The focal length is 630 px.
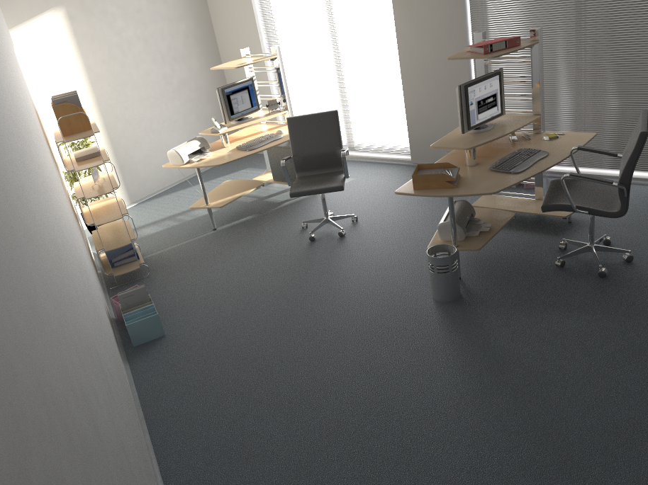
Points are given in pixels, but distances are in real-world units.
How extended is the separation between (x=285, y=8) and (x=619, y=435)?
6.02 m

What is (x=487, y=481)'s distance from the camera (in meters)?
3.02

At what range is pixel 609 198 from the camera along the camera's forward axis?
440 cm

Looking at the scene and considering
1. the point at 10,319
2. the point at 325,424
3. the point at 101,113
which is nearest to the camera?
the point at 10,319

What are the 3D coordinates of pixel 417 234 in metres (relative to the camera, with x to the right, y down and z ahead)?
(0.83, -0.07, 5.57)

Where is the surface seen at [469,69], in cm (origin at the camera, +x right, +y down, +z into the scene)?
(145, -172, 628)

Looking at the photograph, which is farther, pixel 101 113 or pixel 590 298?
pixel 101 113

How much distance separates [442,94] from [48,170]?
413cm

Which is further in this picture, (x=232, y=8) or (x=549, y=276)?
(x=232, y=8)

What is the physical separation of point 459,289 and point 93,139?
15.5ft

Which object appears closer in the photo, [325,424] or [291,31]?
[325,424]

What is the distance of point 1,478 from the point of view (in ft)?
2.32

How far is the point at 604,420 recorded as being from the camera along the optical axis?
323cm

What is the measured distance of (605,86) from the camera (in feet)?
18.3

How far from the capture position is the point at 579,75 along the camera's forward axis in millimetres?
5693

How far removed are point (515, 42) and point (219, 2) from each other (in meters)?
4.49

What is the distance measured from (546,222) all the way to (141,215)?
4.46 meters

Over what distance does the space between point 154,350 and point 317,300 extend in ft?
4.15

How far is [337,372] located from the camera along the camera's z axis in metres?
3.98

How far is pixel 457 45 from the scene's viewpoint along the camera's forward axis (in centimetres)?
622

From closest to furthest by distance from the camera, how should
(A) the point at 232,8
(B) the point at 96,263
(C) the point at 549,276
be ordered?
(C) the point at 549,276 < (B) the point at 96,263 < (A) the point at 232,8

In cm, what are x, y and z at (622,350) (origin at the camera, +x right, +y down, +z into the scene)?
(176, 63, 370)

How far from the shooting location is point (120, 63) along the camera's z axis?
728cm
